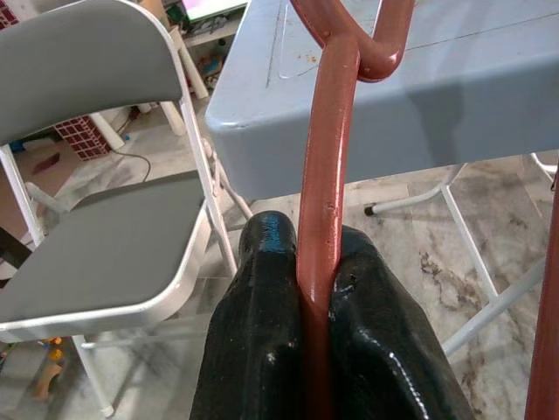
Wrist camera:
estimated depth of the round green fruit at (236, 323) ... not in the image
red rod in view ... 1
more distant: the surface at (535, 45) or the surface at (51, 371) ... the surface at (51, 371)
